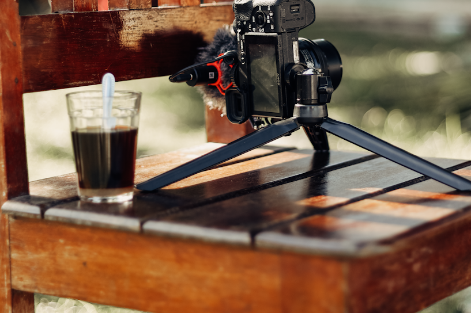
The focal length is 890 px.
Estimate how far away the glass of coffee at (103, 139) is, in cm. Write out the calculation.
Edges: (100, 92), (100, 202)
Real span across the line of sight: about 12.6 cm
Apparent span = 202 - 92 = 110 px
Depth = focal length * real span / apparent span = 890 * 12.6 / 110 = 101.9 cm
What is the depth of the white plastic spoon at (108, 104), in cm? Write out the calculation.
Edges: (108, 72), (109, 129)
Real span across the line of sight: about 6.4 cm
Apparent span = sqrt((109 - 108)^2 + (129 - 72)^2) = 57 px
Depth = focal length * real span / apparent span = 890 * 6.4 / 57 = 99.9 cm
